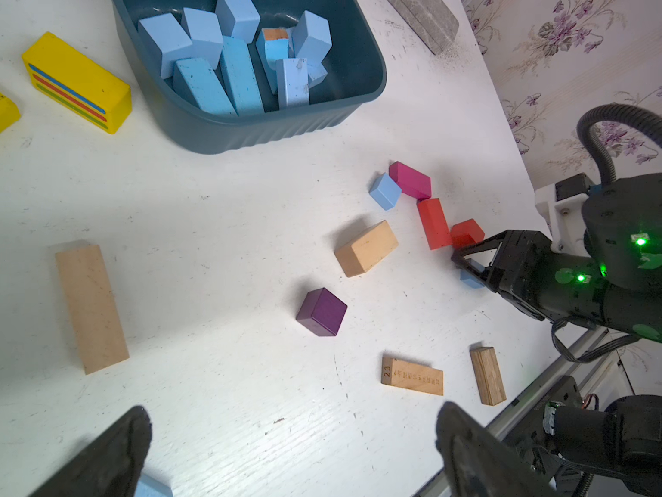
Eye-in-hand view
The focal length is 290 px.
Q1. With the red block at (430, 209) as reference, answer right or left: where is the dark teal plastic tub at (184, 117) in the image?
A1. left

Q2. Which way, up or down in the image, would the red block at (430, 209) have to slide to end up at the blue brick at (198, 87)?
A2. up

Q3. Hey, is the blue block at (163, 36) off to the left of your fingertips? Yes or no?
A3. yes

Q4. If a person nudged the blue brick at (198, 87) into line with the gripper, toward which side of the image would they nudge it?
A4. right

